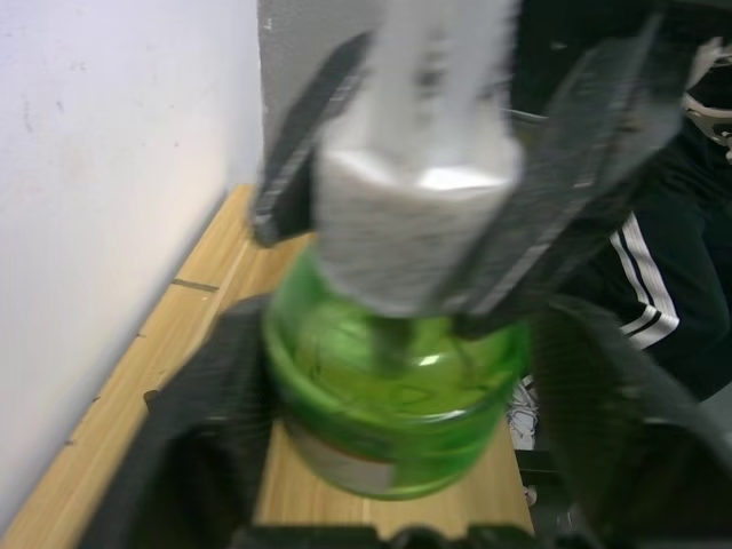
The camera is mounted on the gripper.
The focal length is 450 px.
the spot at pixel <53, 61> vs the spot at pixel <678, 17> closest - the spot at pixel <678, 17>
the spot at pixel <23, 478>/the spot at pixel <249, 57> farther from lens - the spot at pixel <249, 57>
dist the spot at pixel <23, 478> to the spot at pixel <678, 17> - 0.365m
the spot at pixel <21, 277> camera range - 0.262m
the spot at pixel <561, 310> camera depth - 0.071m
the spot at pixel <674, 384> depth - 0.065m
